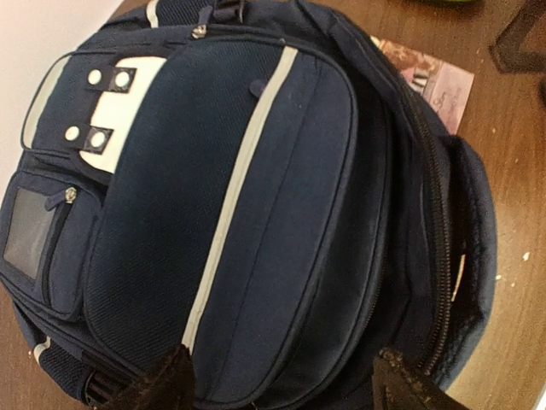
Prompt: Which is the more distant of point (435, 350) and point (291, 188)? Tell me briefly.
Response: Point (291, 188) sits farther back.

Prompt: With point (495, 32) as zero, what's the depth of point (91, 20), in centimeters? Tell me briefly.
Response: By about 15.8 cm.

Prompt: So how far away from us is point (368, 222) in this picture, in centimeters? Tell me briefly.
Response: It's roughly 14.7 cm from the lens.

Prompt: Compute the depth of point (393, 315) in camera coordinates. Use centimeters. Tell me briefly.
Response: Point (393, 315) sits about 13.7 cm away.

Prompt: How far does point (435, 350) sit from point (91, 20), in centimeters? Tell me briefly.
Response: That's roughly 63.1 cm.

